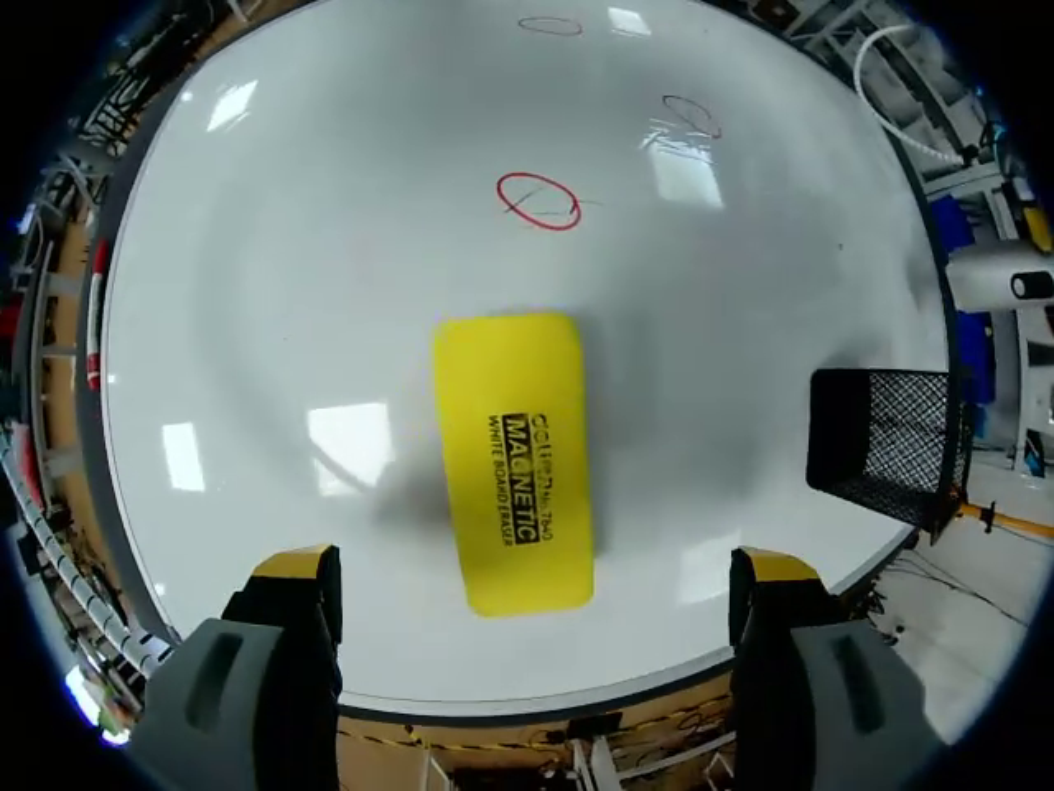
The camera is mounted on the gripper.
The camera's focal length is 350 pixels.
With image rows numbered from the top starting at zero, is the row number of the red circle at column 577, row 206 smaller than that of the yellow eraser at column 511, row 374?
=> yes
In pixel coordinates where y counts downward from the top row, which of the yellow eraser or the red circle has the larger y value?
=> the yellow eraser
